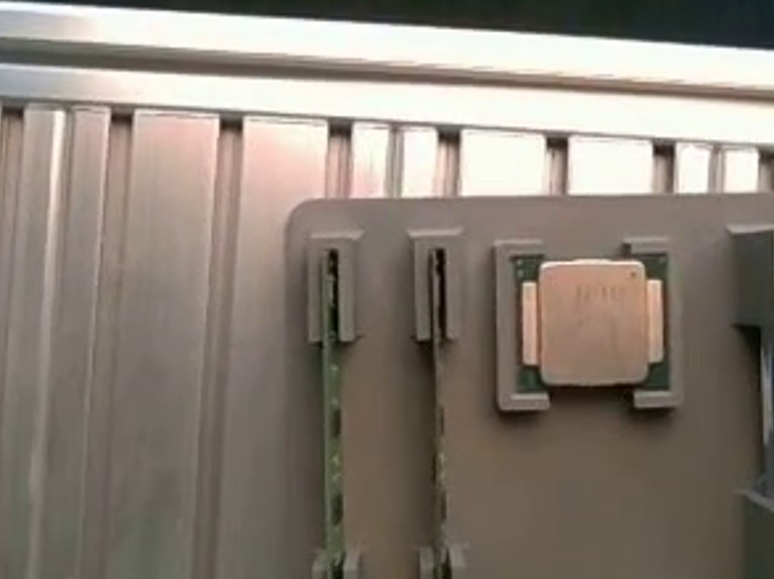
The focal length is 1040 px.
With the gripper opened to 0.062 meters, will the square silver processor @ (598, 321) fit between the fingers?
Yes
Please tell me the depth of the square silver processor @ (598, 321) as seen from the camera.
About 0.361 meters
